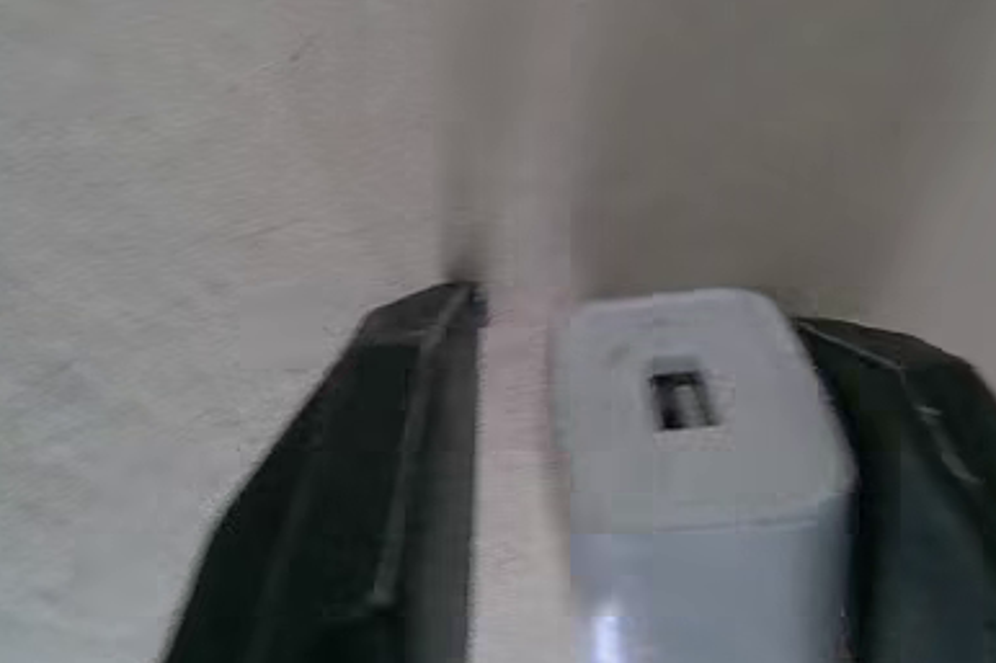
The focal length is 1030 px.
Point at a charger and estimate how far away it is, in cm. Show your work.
Position in the image: (695, 504)
Edges: (574, 575), (851, 548)
Span in pixels = √((851 − 574)² + (575 − 548)²) = 278 px
Real span ≈ 2.1 cm
Distance = focal length × real span / span in pixels = 1030 × 2.1 / 278 = 7.8 cm
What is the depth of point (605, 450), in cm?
8.0
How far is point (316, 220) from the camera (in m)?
0.10
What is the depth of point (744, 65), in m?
0.09
